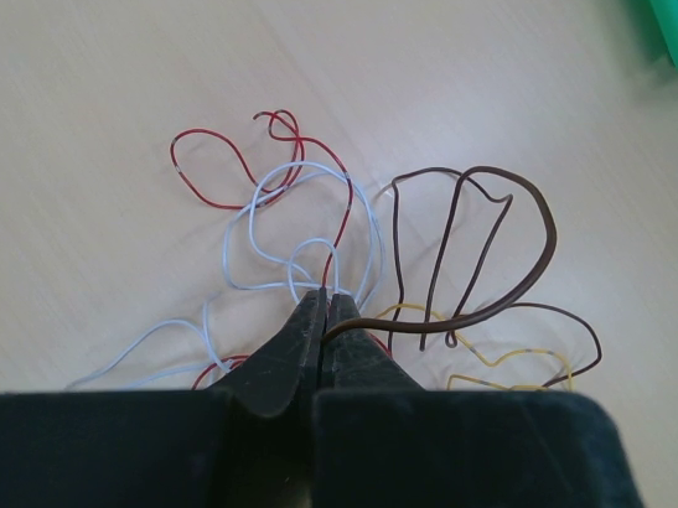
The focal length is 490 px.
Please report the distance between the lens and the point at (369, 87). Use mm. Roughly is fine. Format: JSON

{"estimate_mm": 253}

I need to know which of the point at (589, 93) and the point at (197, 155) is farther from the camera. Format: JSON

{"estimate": "point at (589, 93)"}

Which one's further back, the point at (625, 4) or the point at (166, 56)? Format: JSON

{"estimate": "point at (625, 4)"}

